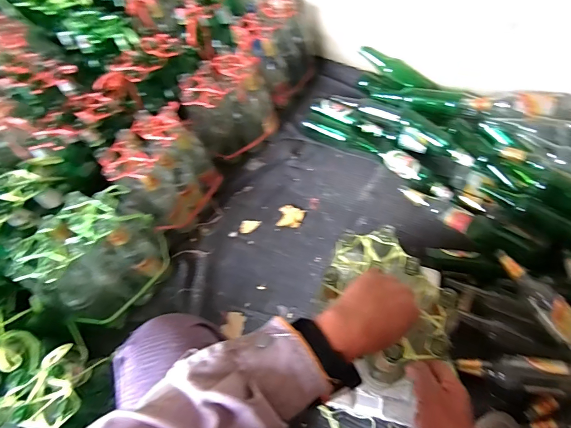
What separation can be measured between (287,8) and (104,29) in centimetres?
57.8

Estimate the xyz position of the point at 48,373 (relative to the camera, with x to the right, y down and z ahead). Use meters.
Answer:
(-0.416, 0.283, 0.692)

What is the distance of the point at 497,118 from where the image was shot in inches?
37.02

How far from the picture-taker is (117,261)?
897 mm

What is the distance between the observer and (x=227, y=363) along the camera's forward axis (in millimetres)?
351

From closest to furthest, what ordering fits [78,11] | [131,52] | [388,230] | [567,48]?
[388,230] → [567,48] → [131,52] → [78,11]

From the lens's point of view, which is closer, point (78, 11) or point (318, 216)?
point (318, 216)

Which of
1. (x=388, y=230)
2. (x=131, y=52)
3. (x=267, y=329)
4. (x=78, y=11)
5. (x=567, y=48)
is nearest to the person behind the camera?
(x=267, y=329)

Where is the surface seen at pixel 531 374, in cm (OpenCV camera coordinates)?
(51.8, 34.0, 70.0)

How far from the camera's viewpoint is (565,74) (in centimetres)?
86.0

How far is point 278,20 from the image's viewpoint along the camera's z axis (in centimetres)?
110.4

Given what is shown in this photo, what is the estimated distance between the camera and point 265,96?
1099mm

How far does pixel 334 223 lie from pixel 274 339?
0.685 metres

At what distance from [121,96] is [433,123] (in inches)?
35.46

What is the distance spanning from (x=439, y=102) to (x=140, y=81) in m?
0.872

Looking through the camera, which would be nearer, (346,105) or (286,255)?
(286,255)

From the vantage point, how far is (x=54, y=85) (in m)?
1.114

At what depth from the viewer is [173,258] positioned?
40.88 inches

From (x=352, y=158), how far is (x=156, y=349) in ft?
2.749

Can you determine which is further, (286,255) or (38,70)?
(38,70)

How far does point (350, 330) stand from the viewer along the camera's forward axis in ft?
1.228

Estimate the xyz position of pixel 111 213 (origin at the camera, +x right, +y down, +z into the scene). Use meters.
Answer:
(-0.391, -0.002, 0.868)

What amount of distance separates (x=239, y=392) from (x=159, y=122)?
2.706 ft
